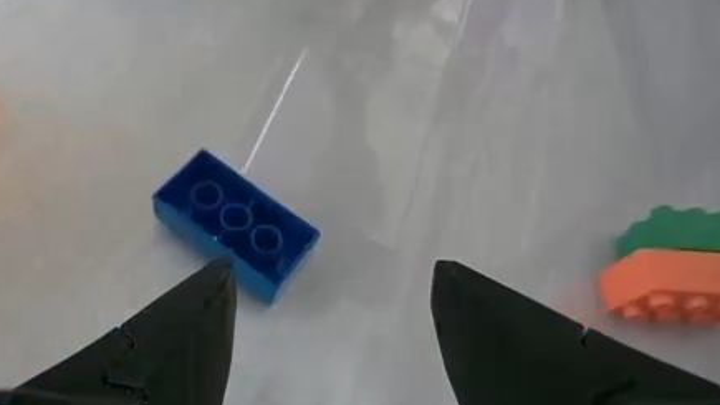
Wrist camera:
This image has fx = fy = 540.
(1) Using only one horizontal arrow key, which one, left or right, walks a crosshair from the lone blue block near (237, 223) onto the orange block near (689, 288)?
(1) left
(2) right
Solution: 2
(2) Which side edge of the image does the orange block near (689, 288) fail to be nearer to than the lone blue block near (237, 223), right or left?
(1) right
(2) left
Solution: 2
